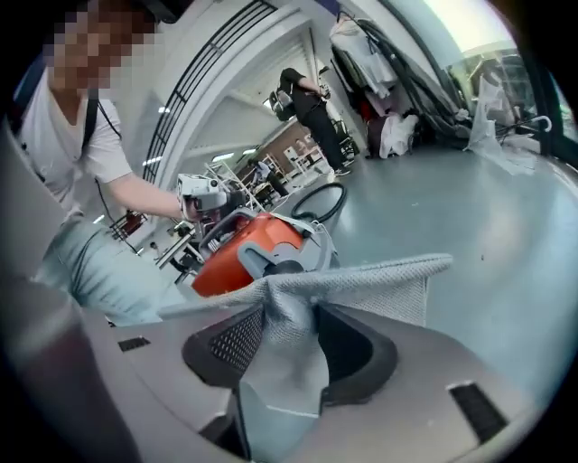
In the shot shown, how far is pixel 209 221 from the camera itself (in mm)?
284

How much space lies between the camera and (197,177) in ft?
0.864

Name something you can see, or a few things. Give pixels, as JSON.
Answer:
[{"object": "dust bag", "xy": [361, 288]}]
